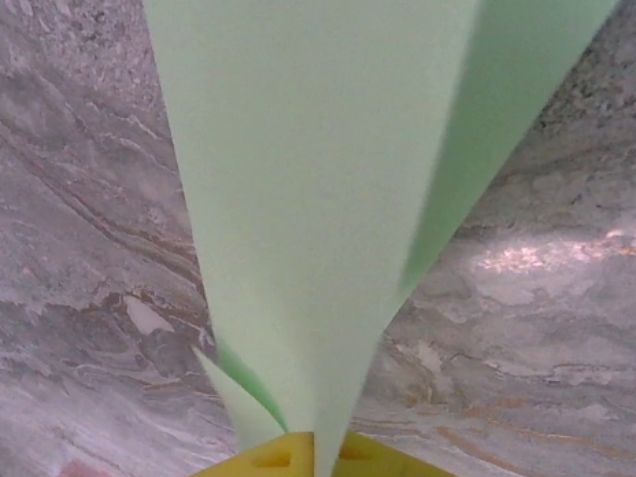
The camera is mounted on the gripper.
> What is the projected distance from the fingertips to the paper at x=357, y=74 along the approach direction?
22 millimetres from the fingertips.
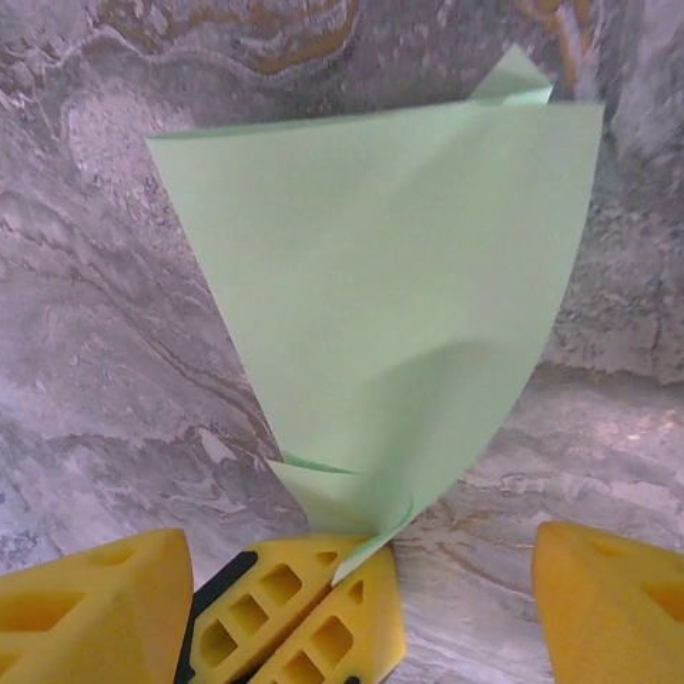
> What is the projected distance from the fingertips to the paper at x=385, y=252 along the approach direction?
44 millimetres from the fingertips.
